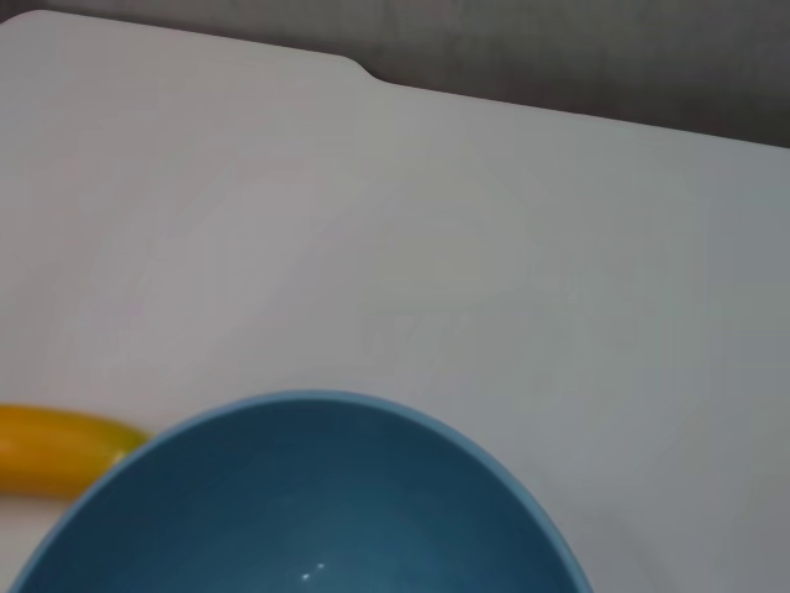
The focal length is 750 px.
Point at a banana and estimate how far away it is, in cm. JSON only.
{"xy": [57, 447], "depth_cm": 32.4}
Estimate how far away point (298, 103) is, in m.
0.569
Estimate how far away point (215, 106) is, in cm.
57.9
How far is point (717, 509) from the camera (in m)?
0.301
